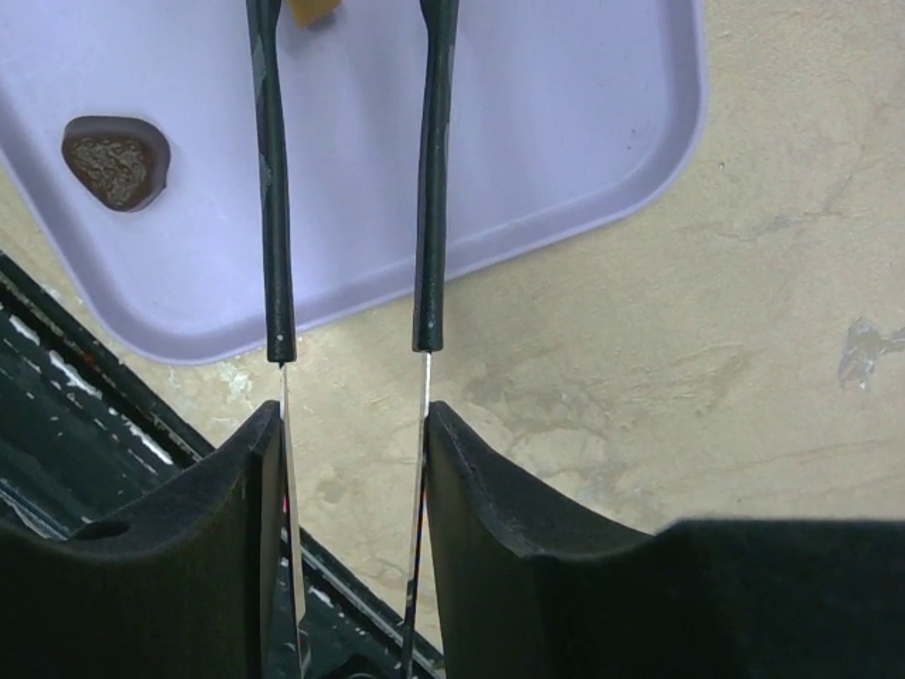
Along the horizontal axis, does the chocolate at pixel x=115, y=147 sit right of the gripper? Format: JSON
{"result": false}
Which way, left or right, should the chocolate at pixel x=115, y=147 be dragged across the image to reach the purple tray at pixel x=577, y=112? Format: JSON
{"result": "right"}
